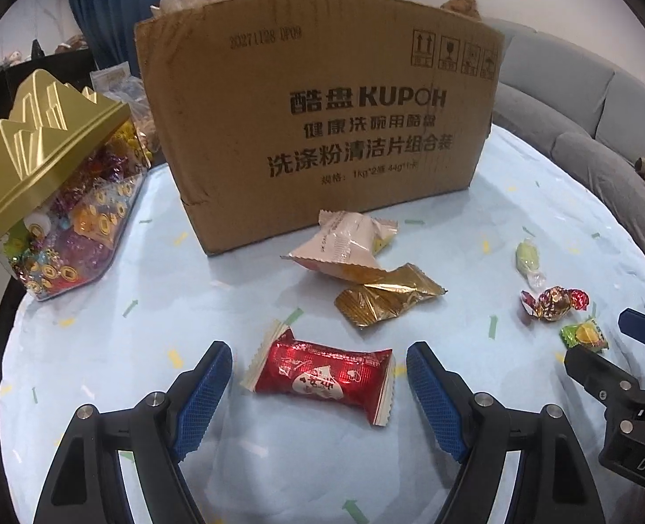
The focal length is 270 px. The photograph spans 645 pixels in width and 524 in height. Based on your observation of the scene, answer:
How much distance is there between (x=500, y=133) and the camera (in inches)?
12.94

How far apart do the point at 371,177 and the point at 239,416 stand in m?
0.159

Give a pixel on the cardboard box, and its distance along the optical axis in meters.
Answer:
(317, 119), 0.130 meters

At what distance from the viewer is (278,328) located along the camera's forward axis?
0.131 metres

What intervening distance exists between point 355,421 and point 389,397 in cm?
1.8

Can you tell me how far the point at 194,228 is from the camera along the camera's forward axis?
0.495ft

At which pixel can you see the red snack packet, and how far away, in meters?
(322, 375), 0.101 meters

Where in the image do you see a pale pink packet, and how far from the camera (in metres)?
(345, 247), 0.130 metres

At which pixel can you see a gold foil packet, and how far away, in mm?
[384, 302], 135 mm

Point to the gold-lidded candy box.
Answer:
(53, 185)

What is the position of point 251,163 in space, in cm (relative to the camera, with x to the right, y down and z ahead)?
(-3.8, -5.3, 13.5)

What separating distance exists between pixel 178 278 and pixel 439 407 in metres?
0.163

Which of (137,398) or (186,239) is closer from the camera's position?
(137,398)

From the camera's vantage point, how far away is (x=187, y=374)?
0.085 m

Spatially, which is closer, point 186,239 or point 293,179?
point 293,179

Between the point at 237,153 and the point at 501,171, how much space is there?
0.929 feet

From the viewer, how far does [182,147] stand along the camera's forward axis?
0.112 meters

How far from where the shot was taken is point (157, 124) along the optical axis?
99 millimetres

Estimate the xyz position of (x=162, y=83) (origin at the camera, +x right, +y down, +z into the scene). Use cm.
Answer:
(-7.0, -8.0, 8.5)

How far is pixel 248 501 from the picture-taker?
7.7cm

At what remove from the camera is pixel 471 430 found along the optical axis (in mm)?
60

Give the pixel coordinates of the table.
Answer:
[216, 282]

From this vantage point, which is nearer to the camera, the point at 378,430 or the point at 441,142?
the point at 378,430
